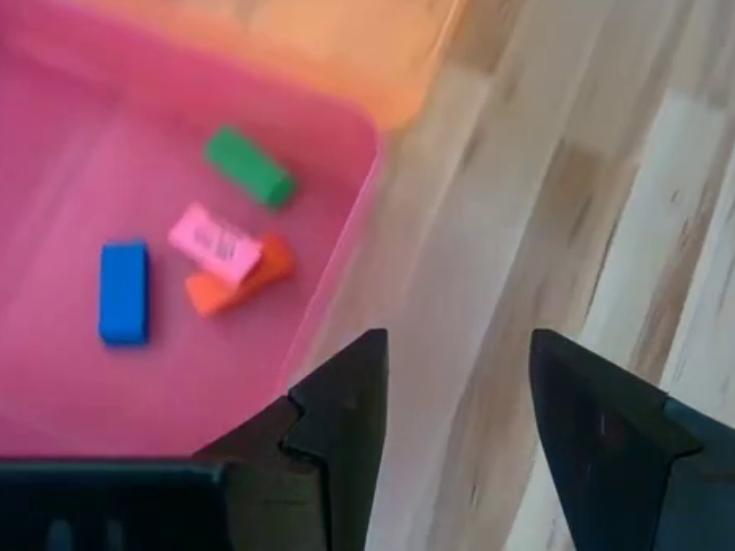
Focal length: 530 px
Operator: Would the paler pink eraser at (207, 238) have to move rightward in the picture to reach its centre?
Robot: yes
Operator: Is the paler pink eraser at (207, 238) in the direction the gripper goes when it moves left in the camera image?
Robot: yes
